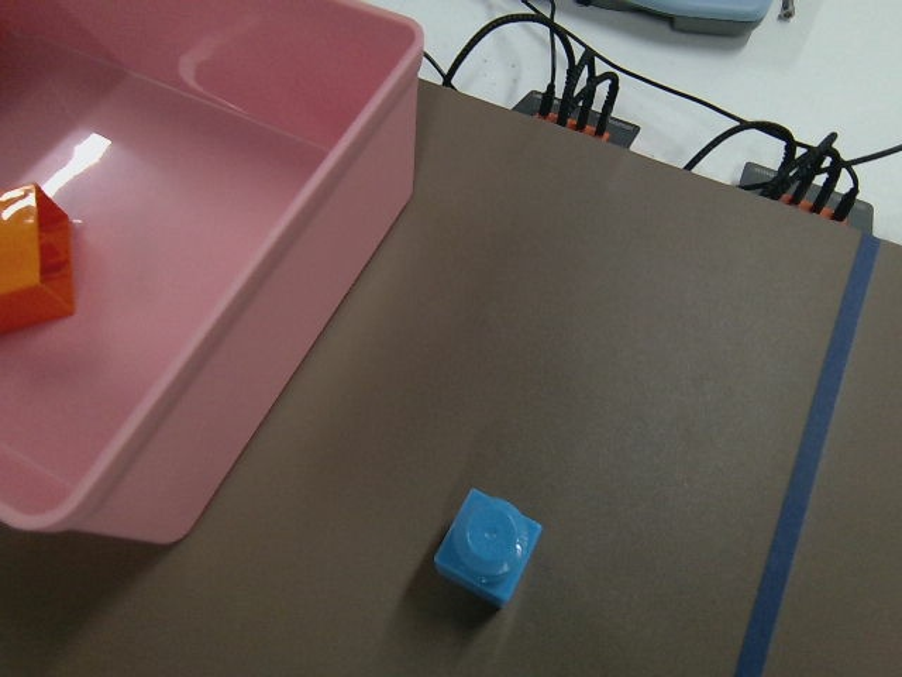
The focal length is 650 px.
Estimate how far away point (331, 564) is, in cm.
27.9
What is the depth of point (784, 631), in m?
0.27
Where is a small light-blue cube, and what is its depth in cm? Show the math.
Position in the image: (489, 542)
Edge pixels: (452, 526), (525, 566)
Span in pixels = sqrt((525 - 452)^2 + (566 - 526)^2) = 83 px
Real span: about 3.0 cm
Depth = focal length * real span / span in pixels = 650 * 3.0 / 83 = 23.5 cm
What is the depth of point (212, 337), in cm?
22.1
